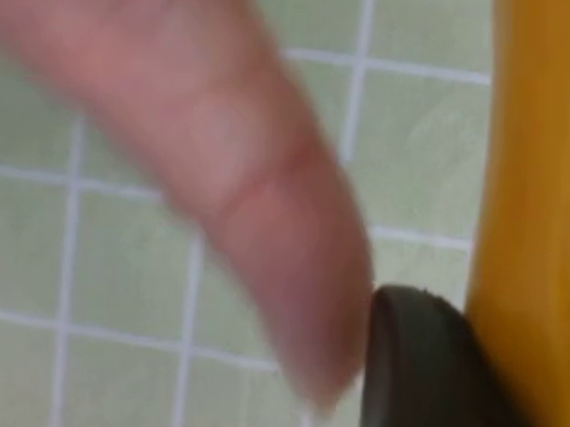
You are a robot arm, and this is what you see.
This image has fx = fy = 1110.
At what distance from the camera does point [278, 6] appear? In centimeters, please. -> 30.7
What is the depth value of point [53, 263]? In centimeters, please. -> 34.3
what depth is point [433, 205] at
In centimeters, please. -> 31.8
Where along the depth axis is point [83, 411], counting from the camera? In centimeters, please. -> 35.7
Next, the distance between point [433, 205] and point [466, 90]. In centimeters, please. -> 3.4
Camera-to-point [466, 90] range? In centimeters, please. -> 30.7
